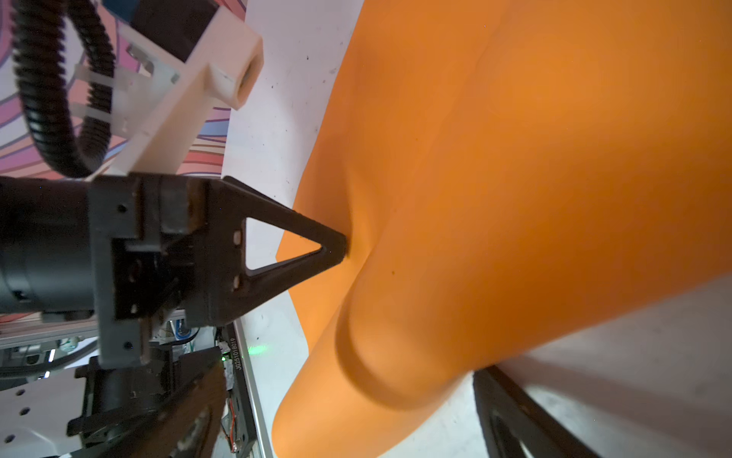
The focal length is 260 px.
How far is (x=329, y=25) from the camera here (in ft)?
0.601

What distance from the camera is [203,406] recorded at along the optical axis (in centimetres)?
8.1

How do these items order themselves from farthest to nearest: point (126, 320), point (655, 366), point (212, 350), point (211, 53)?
point (212, 350) → point (211, 53) → point (126, 320) → point (655, 366)

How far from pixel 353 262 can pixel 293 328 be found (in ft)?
0.348

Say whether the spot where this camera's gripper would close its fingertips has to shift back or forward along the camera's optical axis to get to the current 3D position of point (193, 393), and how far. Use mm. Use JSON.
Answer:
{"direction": "back", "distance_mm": 18}

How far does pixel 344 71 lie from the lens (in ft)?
0.548

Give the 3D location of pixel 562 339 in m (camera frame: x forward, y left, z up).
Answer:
(0.079, -0.064, -0.032)

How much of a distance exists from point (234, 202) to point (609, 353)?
0.484 ft

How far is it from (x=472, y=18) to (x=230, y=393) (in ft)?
1.386

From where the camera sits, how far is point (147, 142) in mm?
107

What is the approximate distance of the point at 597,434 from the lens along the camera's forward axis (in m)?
0.072

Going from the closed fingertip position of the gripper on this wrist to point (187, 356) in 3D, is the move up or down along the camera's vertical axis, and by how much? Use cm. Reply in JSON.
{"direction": "down", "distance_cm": 10.7}

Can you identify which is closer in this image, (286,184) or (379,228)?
(379,228)

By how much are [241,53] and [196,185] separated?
0.066 meters

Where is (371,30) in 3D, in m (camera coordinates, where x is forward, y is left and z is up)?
(0.146, -0.010, 0.105)

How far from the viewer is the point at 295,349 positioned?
0.731ft

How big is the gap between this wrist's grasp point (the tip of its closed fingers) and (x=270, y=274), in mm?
73

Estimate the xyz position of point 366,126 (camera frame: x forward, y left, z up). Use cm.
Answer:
(15.0, -0.7, 5.5)

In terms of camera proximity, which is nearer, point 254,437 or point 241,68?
point 241,68

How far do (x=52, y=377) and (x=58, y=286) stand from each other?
257 mm

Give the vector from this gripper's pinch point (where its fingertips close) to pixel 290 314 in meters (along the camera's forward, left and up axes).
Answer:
(0.137, 0.058, -0.022)

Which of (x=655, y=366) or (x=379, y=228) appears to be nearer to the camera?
(x=655, y=366)

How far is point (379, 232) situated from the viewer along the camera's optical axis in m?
0.142

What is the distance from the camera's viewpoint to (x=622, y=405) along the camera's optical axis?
6.9cm

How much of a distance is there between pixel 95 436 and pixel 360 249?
13.14 inches

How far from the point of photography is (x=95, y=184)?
3.43 inches

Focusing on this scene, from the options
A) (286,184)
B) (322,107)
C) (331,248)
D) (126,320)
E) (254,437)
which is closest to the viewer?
(126,320)
